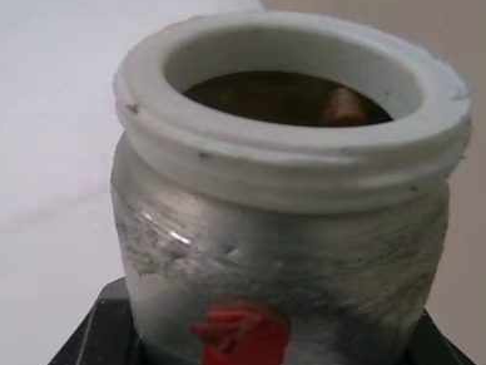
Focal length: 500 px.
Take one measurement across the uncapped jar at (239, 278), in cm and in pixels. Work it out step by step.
Physical size ~ 4.0 cm
Endpoints: (125, 277), (432, 281)
Size in the image = sqrt((432 - 125)**2 + (281 - 277)**2) = 307 px
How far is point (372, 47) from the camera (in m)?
0.06
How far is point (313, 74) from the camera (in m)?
0.07
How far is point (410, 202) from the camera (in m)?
0.06
